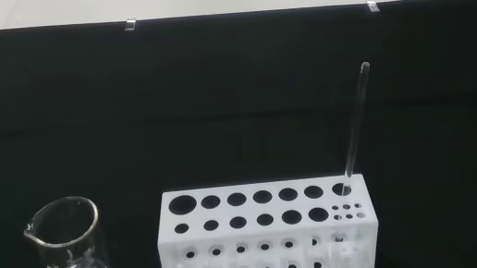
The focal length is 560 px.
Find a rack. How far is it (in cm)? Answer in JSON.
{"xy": [265, 234], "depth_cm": 58.5}
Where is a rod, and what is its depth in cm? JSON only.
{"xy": [354, 124], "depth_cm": 59.5}
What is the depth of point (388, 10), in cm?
116.4
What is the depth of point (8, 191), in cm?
76.1
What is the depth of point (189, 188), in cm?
75.6
